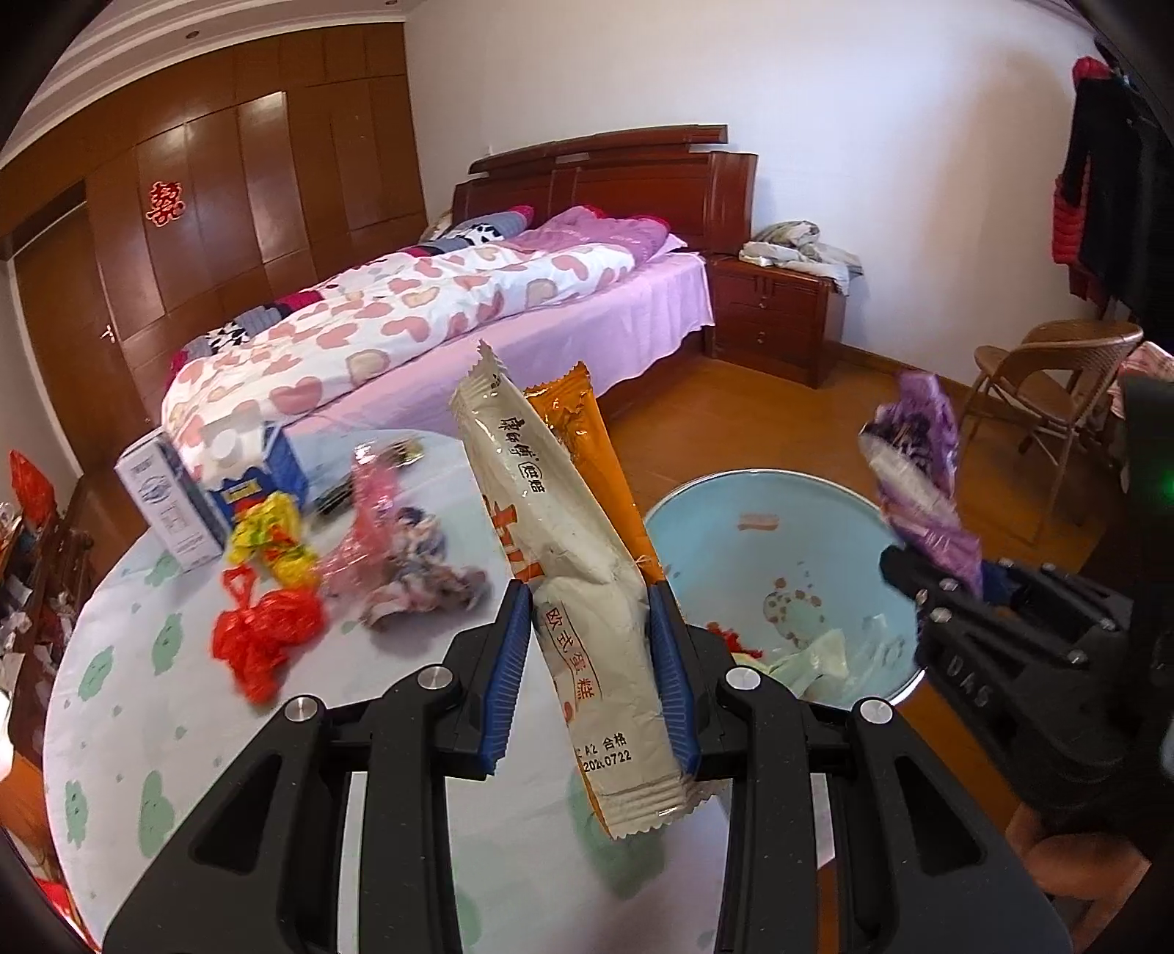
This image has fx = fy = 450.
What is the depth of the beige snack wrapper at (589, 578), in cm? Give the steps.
True span ~ 2.7 cm
Opposite edges: (534, 598), (634, 562)
Apparent span = sqrt((634 - 534)**2 + (598 - 562)**2) = 106 px
Distance = focal length * true span / apparent span = 450 * 2.7 / 106 = 11.5 cm
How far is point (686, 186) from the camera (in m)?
1.675
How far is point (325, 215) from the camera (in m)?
2.531
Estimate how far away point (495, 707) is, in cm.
7.5
